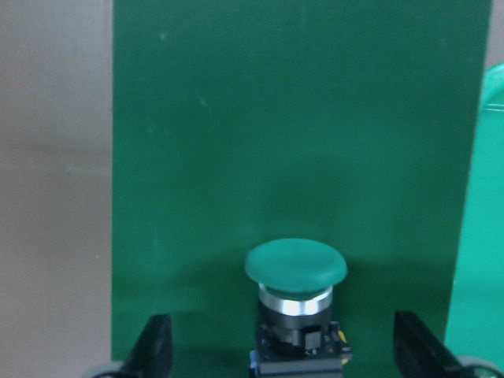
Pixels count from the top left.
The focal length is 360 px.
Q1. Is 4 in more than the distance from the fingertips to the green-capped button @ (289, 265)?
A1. yes

